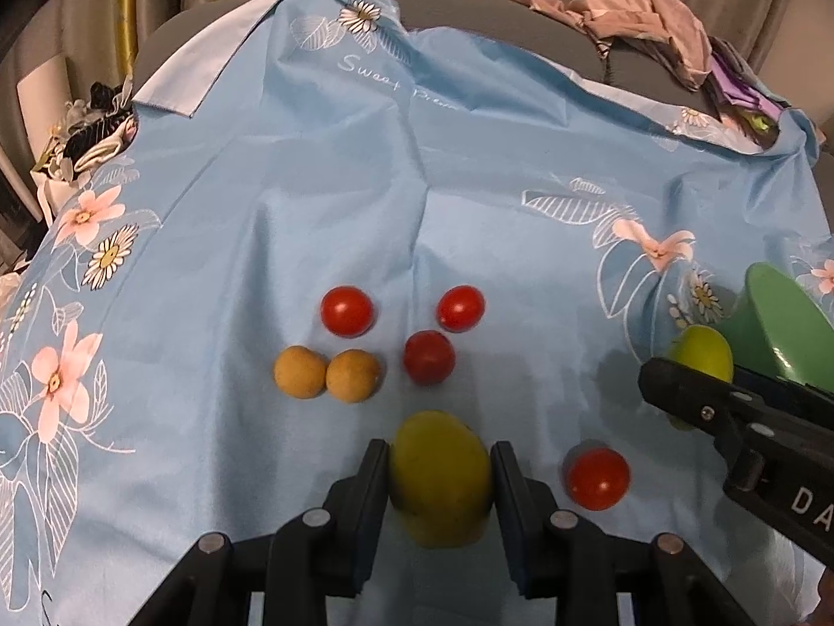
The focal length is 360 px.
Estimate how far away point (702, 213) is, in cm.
37.5
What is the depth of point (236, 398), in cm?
14.2
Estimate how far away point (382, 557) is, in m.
0.134
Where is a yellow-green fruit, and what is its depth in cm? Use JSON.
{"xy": [440, 484], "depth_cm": 9.5}
